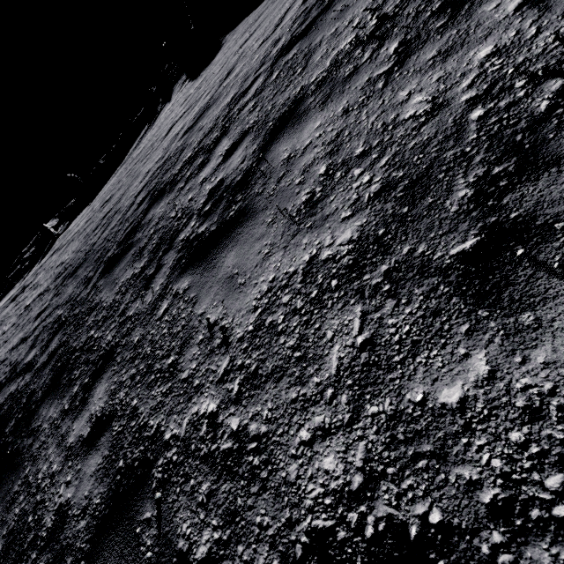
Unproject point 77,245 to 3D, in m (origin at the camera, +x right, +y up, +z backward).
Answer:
(-9.30, 1.66, -12.80)

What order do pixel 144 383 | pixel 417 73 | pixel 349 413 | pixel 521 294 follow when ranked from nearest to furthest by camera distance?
pixel 521 294 → pixel 349 413 → pixel 417 73 → pixel 144 383

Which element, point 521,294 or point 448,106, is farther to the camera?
point 448,106

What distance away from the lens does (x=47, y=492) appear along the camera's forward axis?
3352 mm

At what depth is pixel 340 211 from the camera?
6.63 feet

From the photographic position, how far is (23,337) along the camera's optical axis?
9.63 metres

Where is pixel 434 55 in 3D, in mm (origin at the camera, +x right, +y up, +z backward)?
(1135, 1688, -2105)

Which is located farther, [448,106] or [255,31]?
[255,31]

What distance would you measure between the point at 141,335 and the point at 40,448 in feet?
9.00

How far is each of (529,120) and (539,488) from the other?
1574 mm

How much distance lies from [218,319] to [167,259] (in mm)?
2058

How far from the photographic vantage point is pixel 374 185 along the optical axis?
1.90m

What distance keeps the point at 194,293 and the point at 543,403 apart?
9.10 feet

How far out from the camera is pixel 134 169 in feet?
41.3

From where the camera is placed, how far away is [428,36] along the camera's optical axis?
2264 mm

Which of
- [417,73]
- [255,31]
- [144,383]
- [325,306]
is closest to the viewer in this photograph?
[325,306]

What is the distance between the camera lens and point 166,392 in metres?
2.52

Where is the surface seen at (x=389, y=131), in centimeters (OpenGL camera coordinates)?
(78, 110, -206)

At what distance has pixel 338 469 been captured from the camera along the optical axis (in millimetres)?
1261

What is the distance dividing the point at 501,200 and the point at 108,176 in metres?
56.9

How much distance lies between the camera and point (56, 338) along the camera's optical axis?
6504mm

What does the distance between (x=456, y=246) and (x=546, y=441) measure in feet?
2.67
